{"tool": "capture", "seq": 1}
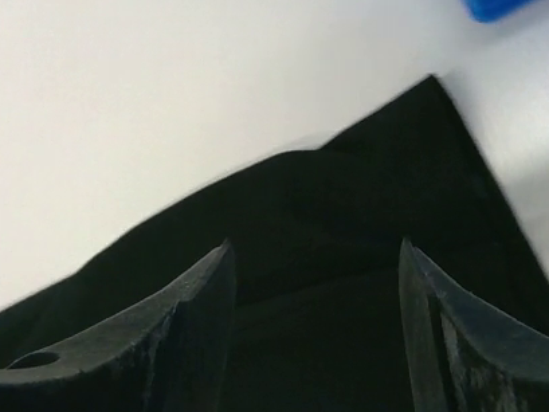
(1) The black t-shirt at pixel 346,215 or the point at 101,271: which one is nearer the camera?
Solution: the black t-shirt at pixel 346,215
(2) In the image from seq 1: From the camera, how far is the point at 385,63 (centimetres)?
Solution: 25.8cm
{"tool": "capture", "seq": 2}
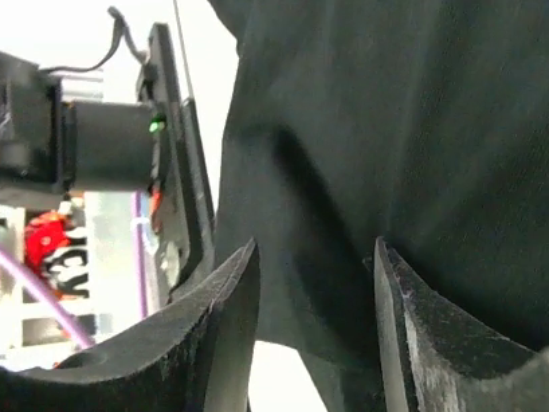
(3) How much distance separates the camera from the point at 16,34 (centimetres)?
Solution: 64.7cm
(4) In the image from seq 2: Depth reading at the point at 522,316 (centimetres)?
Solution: 10.3cm
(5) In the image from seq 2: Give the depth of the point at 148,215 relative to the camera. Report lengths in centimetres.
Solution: 44.6cm
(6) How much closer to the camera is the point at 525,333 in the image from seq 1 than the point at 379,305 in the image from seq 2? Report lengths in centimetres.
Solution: 5.5cm
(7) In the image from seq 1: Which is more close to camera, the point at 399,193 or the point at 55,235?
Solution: the point at 399,193
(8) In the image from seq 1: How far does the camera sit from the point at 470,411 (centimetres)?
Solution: 6.9cm
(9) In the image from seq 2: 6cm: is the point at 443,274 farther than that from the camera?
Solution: yep
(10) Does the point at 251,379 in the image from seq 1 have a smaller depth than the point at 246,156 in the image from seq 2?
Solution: nope
